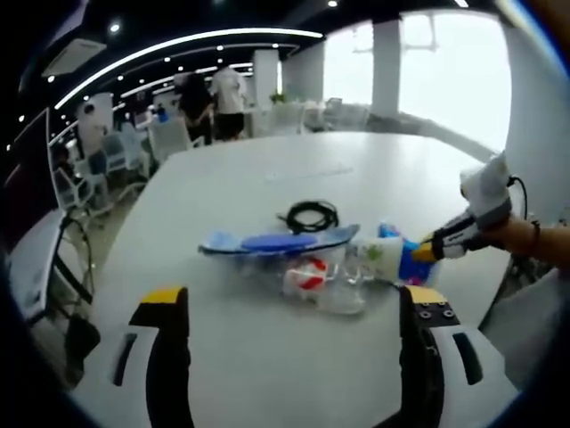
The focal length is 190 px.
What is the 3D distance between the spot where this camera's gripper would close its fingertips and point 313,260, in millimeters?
115

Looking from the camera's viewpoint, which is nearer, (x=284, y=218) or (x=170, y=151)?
(x=284, y=218)

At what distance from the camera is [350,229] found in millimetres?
256

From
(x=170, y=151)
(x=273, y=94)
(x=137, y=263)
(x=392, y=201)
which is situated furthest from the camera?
(x=273, y=94)

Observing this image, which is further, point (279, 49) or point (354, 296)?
point (279, 49)

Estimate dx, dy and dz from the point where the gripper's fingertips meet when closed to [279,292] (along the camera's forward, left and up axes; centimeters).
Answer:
(12.7, 1.6, -6.9)

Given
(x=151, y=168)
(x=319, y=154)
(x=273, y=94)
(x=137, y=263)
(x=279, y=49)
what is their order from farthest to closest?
(x=279, y=49)
(x=273, y=94)
(x=151, y=168)
(x=319, y=154)
(x=137, y=263)

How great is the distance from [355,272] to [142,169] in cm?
296.9

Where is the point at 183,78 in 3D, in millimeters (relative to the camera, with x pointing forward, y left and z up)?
(1935, 1593, 1925)

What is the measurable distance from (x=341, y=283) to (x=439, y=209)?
418mm

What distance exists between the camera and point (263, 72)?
441.2 centimetres

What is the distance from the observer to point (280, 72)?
16.522ft

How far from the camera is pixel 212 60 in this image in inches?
163.94

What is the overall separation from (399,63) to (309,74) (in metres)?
2.933

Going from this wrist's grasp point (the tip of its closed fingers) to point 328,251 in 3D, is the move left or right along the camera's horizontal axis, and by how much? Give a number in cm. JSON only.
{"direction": "right", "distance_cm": 4.9}

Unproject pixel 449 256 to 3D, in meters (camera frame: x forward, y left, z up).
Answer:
(0.191, -0.220, -0.066)

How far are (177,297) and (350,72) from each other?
4122 mm

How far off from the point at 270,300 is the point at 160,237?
0.281m

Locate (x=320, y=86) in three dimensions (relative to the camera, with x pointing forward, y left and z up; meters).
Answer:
(3.929, -0.686, 3.007)

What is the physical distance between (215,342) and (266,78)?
593.9 centimetres

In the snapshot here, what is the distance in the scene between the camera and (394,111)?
2.292m

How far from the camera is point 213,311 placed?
21.8 centimetres

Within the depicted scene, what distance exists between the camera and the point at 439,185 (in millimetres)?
546

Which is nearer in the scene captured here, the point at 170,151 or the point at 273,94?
the point at 170,151

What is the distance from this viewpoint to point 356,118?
2.341 m

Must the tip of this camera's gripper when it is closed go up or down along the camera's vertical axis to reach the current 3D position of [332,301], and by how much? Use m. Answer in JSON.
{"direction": "down", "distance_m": 0.070}

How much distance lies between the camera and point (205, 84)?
1.930 meters
